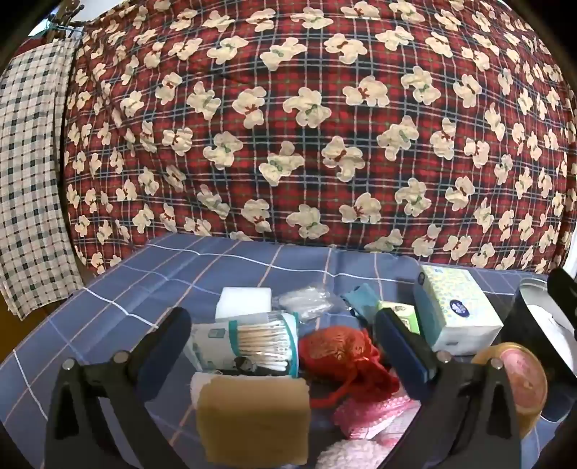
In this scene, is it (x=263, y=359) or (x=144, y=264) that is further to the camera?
(x=144, y=264)

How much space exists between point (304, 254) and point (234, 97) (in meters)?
0.311

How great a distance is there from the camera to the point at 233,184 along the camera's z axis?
38.8cm

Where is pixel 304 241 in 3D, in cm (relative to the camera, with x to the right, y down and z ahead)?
(4.4, -1.0, 42.6)

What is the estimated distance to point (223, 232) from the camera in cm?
47.1

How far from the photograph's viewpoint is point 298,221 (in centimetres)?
40.5

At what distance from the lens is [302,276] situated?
33.4cm

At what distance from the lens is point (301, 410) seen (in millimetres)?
93

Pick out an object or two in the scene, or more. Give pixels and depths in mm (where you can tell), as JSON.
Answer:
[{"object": "white foam block", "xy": [245, 299], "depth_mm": 230}, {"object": "red mesh pouch", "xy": [339, 354]}, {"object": "tan sponge", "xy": [252, 419], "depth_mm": 89}, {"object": "blue checked cloth", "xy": [108, 274], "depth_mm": 299}, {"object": "hanging bear-print quilt", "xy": [307, 126], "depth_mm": 316}]

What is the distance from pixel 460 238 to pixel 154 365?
20.67 inches

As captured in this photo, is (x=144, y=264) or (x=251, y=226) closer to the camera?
(x=144, y=264)

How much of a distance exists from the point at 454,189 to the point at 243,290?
1.343ft

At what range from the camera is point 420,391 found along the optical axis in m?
0.056

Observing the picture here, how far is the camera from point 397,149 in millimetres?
305

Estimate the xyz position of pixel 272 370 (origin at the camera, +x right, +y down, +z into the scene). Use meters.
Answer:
(-0.008, 0.103, 0.162)

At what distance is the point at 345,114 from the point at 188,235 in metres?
0.402

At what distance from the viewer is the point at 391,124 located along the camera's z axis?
0.945 ft
